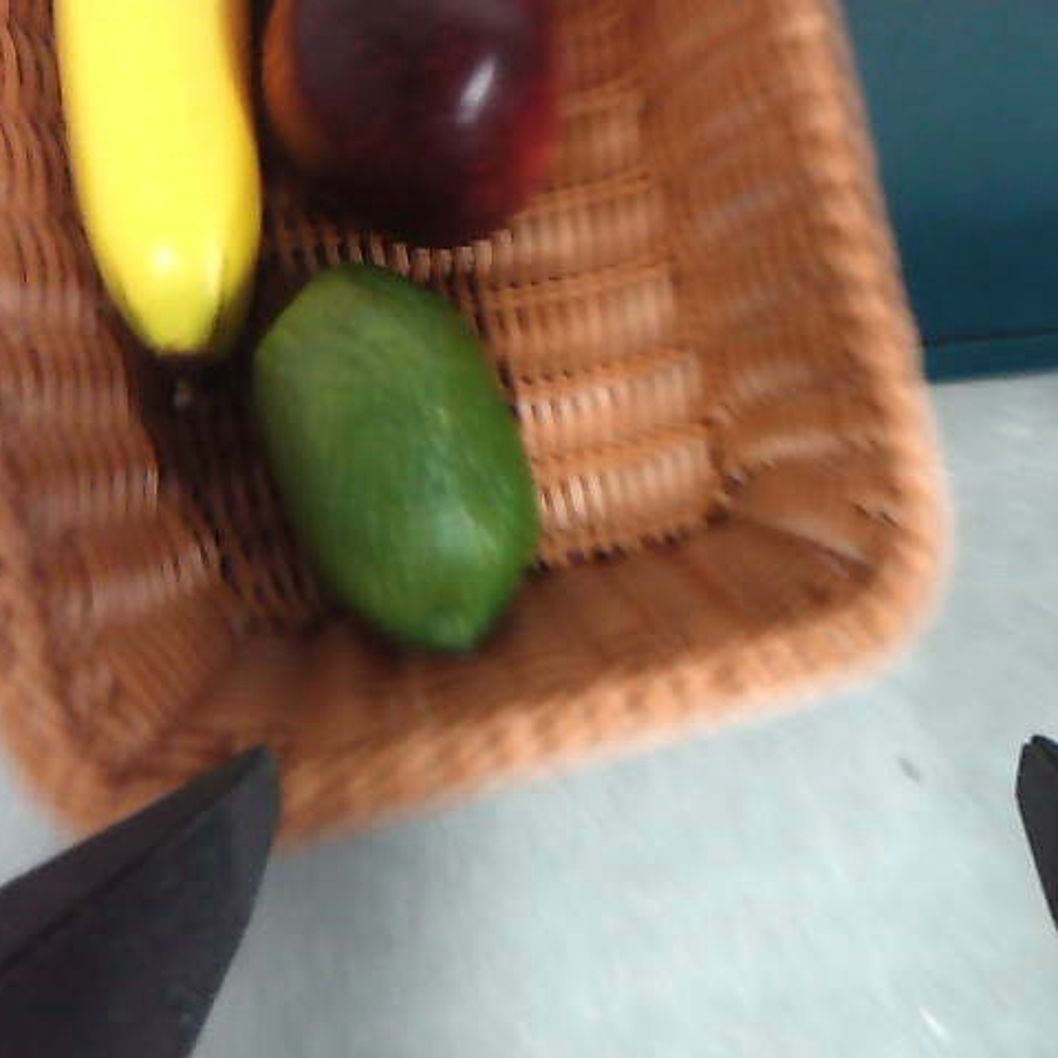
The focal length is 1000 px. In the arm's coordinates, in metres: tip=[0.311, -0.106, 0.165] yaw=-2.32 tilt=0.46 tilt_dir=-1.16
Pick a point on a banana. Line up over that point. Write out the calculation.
Banana: pixel (155, 71)
Spot straight below the gripper: (579, 699)
Error right in the picture ~ -0.085 m
Error up in the picture ~ 0.128 m
Picture right, in the arm's axes = (cos(yaw), sin(yaw)) = (cos(-2.32), sin(-2.32)) = (-0.681, -0.732)
Picture up, in the arm's axes = (-sin(yaw), cos(yaw)) = (0.732, -0.681)
Move = error right * picture right + error up * picture up = -0.085 * (-0.681, -0.732) + 0.128 * (0.732, -0.681) = (0.152, -0.025) m
Goal = tip + move = (0.311, -0.106) + (0.152, -0.025) = (0.463, -0.131) m
Length of the move = sqrt(0.152**2 + (-0.025)**2) = 0.154 m
Lined up before the move (within 0.02 m)? 0.154 >= 0.02, so no
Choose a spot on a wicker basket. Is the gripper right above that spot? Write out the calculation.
Wicker basket: pixel (693, 318)
Spot straight below the gripper: (579, 699)
Error right in the picture ~ 0.036 m
Error up in the picture ~ 0.094 m
Picture right, in the arm's axes = (cos(yaw), sin(yaw)) = (cos(-2.32), sin(-2.32)) = (-0.681, -0.732)
Picture up, in the arm's axes = (-sin(yaw), cos(yaw)) = (0.732, -0.681)
Move = error right * picture right + error up * picture up = 0.036 * (-0.681, -0.732) + 0.094 * (0.732, -0.681) = (0.044, -0.090) m
Goal = tip + move = (0.311, -0.106) + (0.044, -0.090) = (0.355, -0.196) m
Length of the move = sqrt(0.044**2 + (-0.090)**2) = 0.100 m
Lined up (within 0.02 m)? 0.100 >= 0.02, so no
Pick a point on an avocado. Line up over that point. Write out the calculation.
Avocado: pixel (395, 450)
Spot straight below the gripper: (579, 699)
Error right in the picture ~ -0.036 m
Error up in the picture ~ 0.049 m
Picture right, in the arm's axes = (cos(yaw), sin(yaw)) = (cos(-2.32), sin(-2.32)) = (-0.681, -0.732)
Picture up, in the arm's axes = (-sin(yaw), cos(yaw)) = (0.732, -0.681)
Move = error right * picture right + error up * picture up = -0.036 * (-0.681, -0.732) + 0.049 * (0.732, -0.681) = (0.060, -0.007) m
Goal = tip + move = (0.311, -0.106) + (0.060, -0.007) = (0.371, -0.113) m
Length of the move = sqrt(0.060**2 + (-0.007)**2) = 0.060 m
Lined up before the move (within 0.02 m)? 0.060 >= 0.02, so no
